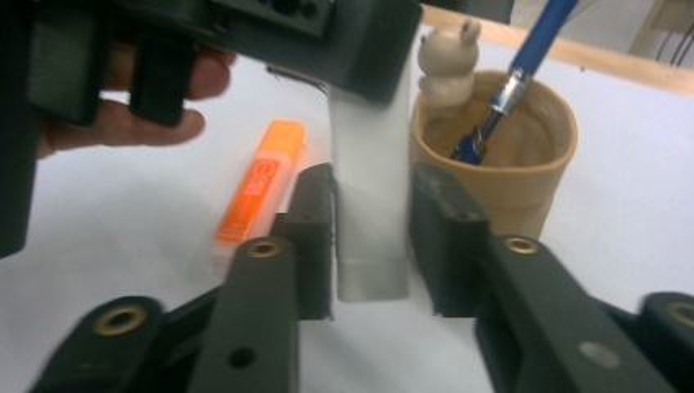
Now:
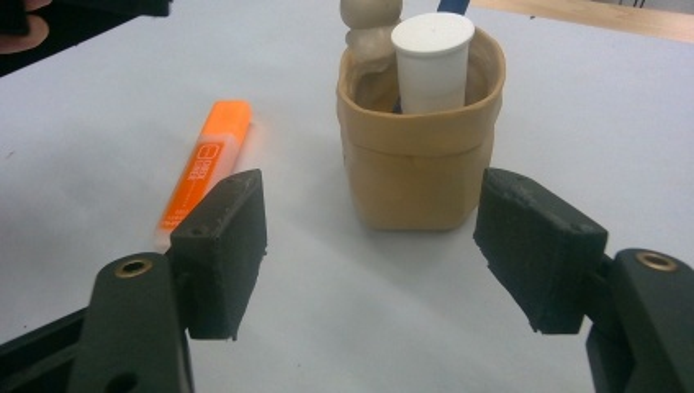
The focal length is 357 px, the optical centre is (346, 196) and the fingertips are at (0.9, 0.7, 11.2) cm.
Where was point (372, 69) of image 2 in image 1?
[441, 114]
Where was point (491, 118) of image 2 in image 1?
[555, 180]
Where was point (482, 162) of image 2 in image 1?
[539, 219]
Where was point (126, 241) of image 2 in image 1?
[182, 250]
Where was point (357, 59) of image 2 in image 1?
[430, 104]
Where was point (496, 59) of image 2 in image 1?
[568, 122]
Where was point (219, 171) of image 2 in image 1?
[274, 189]
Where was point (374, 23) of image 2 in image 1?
[449, 73]
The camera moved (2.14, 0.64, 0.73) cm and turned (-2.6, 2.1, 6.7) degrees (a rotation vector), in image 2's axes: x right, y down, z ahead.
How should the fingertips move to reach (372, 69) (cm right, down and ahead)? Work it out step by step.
Same point in image 1: (441, 114)
Lens distortion: small
With the camera's turn undone = (441, 114) rotated by (2.6, -2.1, -6.7) degrees = (417, 88)
Parallax in x = 417 - 372 = 45 px
Pixels from centre = 417 - 346 = 71 px
Depth = (focal length · move right - pixels from centre · move ahead) / parallax = (357 · 2.14 - 71 · 0.73) / 45 = (763.98 - 51.83) / 45 = 712.15 / 45 = 15.8 cm
Right of the camera = (x - centre x) · depth / focal length = (372 - 346) · 15.8 / 357 = 1.2 cm
Down from the camera = (y - centre y) · depth / focal length = (69 - 196) · 15.8 / 357 = -5.6 cm
Offset = (right, down, depth) - fingertips = (1.2, -5.6, 15.8) - (0.9, 0.7, 11.2) = (0.3, -6.3, 4.6) cm
Between the fingers? no
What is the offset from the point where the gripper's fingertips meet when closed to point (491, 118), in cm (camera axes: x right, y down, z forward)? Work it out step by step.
Same point in image 1: (555, 180)
Lens distortion: small
With the camera's turn undone = (555, 180) rotated by (2.6, -2.1, -6.7) degrees = (535, 141)
Parallax in x = 535 - 491 = 44 px
Pixels from centre = 535 - 346 = 189 px
Depth = (focal length · move right - pixels from centre · move ahead) / parallax = (357 · 2.14 - 189 · 0.73) / 44 = (763.98 - 137.97) / 44 = 626.01 / 44 = 14.2 cm
Right of the camera = (x - centre x) · depth / focal length = (491 - 346) · 14.2 / 357 = 5.8 cm
Down from the camera = (y - centre y) · depth / focal length = (118 - 196) · 14.2 / 357 = -3.1 cm
Offset = (right, down, depth) - fingertips = (5.8, -3.1, 14.2) - (0.9, 0.7, 11.2) = (4.9, -3.8, 3.0) cm
Between the fingers? no
